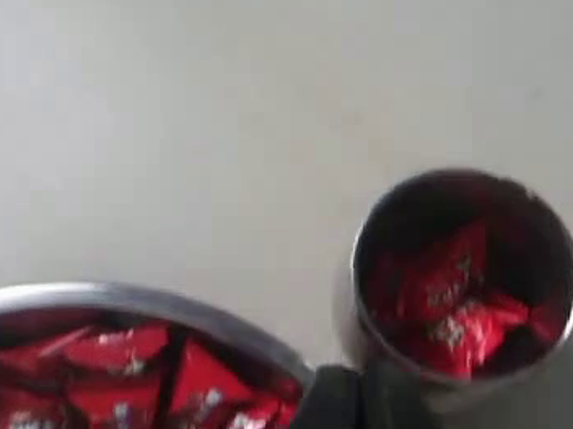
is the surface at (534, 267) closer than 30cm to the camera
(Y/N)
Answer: Y.
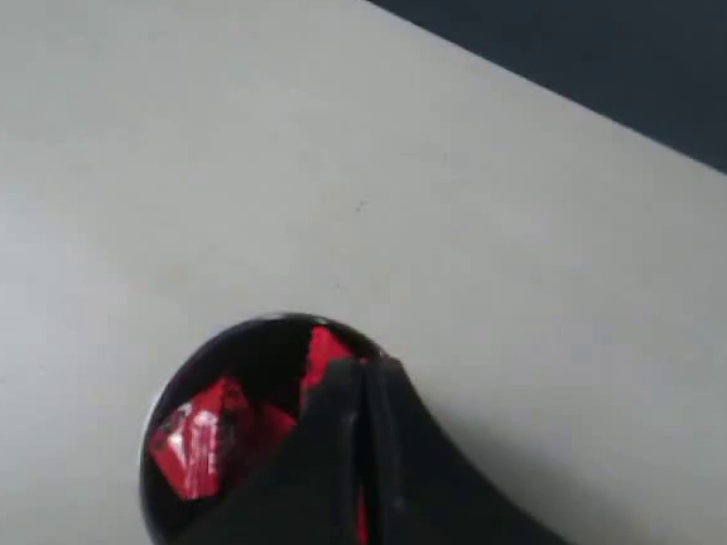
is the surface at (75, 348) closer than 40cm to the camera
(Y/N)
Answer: Y.
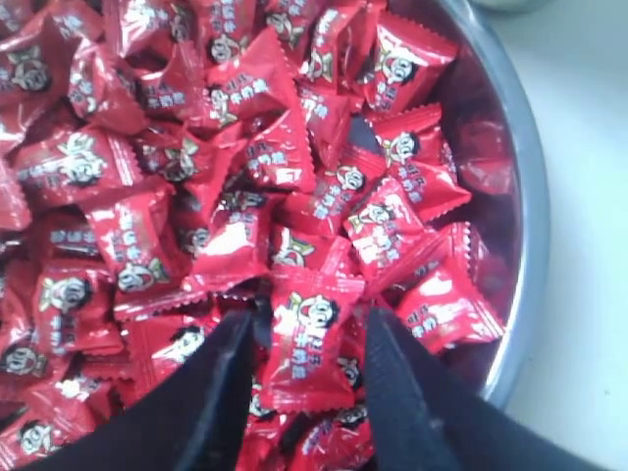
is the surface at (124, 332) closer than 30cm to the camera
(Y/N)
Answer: Y.
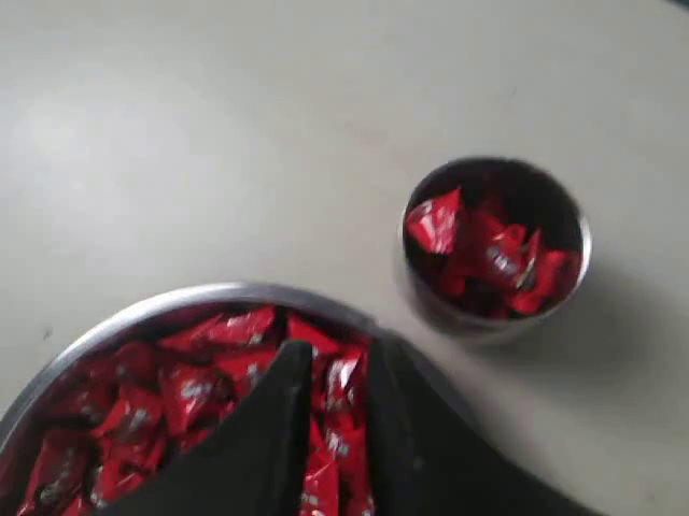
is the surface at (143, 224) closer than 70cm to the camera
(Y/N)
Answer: Y.
